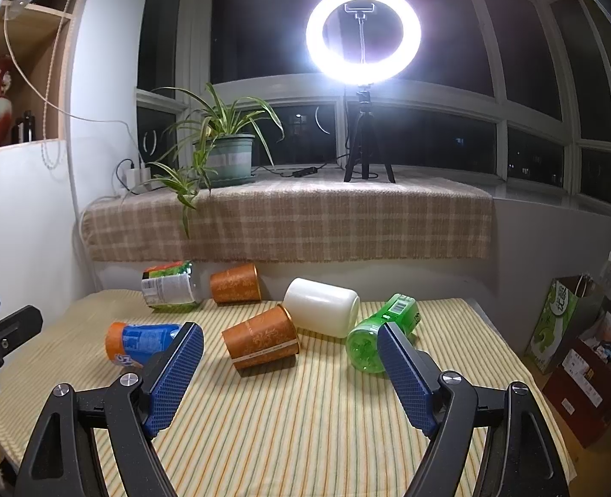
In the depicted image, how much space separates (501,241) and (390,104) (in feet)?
2.913

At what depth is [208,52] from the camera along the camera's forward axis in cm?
94.2

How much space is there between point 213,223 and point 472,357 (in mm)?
483

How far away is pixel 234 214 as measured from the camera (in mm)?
456

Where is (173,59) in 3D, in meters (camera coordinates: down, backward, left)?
(-0.904, -0.892, 0.606)

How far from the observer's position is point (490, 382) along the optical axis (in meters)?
0.239

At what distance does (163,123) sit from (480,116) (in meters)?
1.522

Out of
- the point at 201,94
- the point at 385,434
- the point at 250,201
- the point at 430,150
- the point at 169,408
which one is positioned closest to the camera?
the point at 169,408

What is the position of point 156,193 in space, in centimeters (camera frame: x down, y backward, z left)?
(-14.0, -57.1, 37.0)

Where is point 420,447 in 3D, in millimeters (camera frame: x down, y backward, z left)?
(192, -183, -116)

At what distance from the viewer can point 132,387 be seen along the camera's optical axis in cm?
6.1

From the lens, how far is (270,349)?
29.3 centimetres

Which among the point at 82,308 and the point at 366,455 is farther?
the point at 82,308

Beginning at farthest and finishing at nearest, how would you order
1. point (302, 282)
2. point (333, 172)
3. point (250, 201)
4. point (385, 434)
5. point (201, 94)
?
point (201, 94) > point (333, 172) > point (250, 201) > point (302, 282) > point (385, 434)

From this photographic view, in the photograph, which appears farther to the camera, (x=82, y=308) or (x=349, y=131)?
(x=349, y=131)

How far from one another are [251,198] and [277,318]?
0.746ft

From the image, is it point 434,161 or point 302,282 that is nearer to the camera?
point 302,282

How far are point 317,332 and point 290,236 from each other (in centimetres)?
17.9

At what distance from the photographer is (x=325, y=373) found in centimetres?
29.8

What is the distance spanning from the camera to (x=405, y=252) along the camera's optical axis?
46.2cm

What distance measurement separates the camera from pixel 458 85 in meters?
0.980

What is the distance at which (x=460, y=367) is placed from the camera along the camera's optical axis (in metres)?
0.277

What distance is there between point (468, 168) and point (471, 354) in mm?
1164
